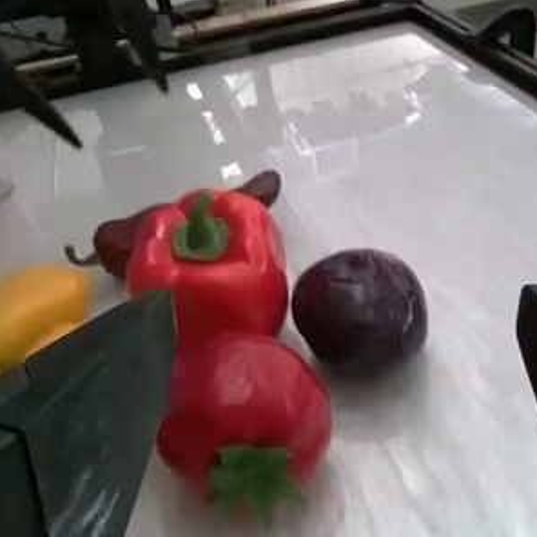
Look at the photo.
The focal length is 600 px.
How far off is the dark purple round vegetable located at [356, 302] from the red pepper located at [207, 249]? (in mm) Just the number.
71
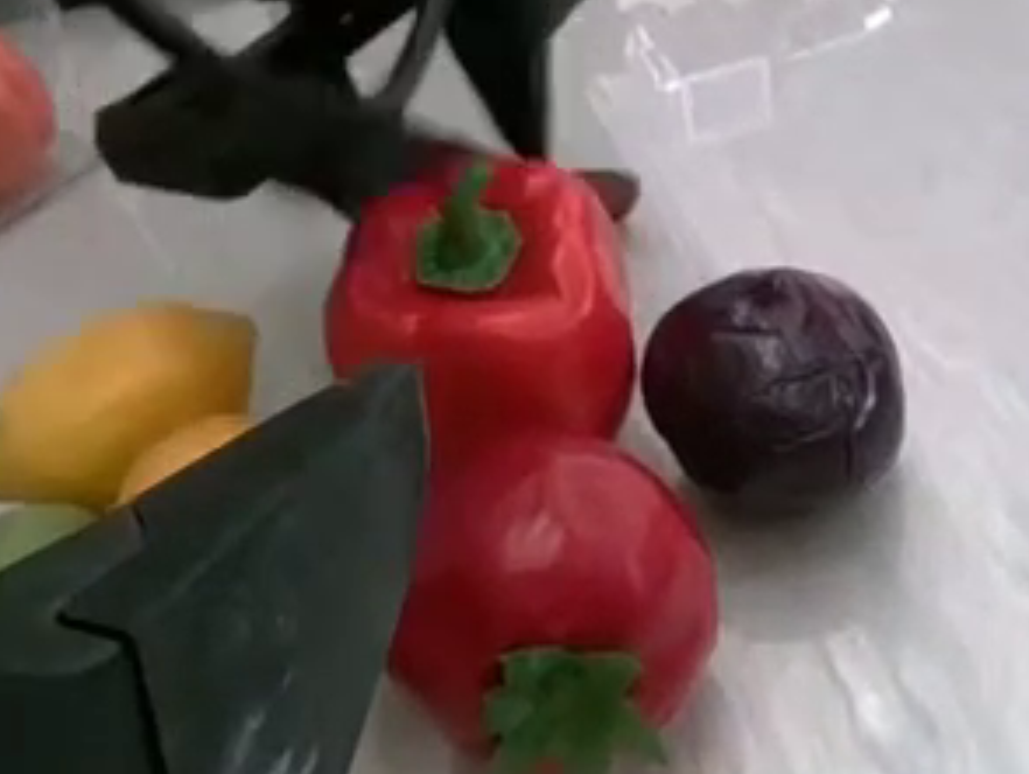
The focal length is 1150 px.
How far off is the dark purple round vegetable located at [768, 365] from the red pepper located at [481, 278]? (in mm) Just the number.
70
